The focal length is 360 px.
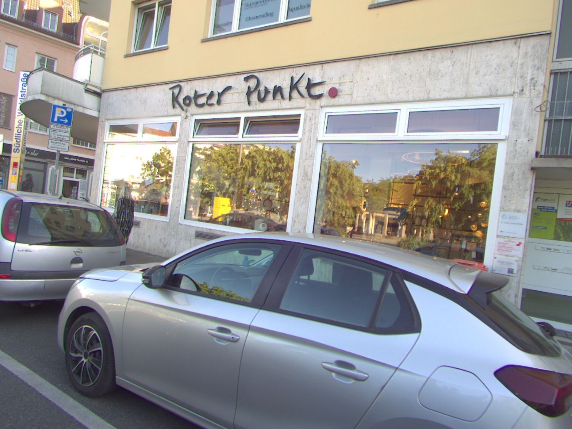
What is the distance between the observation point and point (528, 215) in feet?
16.7

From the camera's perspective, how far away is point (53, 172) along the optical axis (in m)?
25.4

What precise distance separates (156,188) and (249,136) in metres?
3.83

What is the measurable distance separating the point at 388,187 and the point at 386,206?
59 centimetres

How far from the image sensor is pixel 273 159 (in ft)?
56.2

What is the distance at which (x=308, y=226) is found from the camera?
7.04 meters

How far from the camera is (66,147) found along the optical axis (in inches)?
333

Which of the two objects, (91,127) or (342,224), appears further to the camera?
(342,224)

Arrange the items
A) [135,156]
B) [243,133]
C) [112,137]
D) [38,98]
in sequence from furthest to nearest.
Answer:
[135,156], [112,137], [38,98], [243,133]

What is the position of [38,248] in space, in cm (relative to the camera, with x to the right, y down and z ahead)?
(-271, 36, 405)

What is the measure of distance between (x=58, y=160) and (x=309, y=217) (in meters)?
24.7

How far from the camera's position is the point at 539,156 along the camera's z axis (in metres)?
5.25

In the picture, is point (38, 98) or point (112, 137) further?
point (112, 137)

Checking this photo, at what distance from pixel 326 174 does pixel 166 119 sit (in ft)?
15.7

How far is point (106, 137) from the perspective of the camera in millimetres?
10926

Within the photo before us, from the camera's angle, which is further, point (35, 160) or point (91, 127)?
point (35, 160)

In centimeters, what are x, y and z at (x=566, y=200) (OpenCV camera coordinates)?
(444, -21, 555)

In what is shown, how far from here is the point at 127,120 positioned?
10418 mm

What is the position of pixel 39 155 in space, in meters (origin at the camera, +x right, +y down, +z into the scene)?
(-16.47, -3.77, 24.84)

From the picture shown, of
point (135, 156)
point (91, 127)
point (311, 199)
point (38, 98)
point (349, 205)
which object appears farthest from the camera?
point (349, 205)

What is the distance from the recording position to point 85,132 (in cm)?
1423

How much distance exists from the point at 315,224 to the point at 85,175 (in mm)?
25186

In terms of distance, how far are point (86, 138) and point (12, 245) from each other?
539 inches
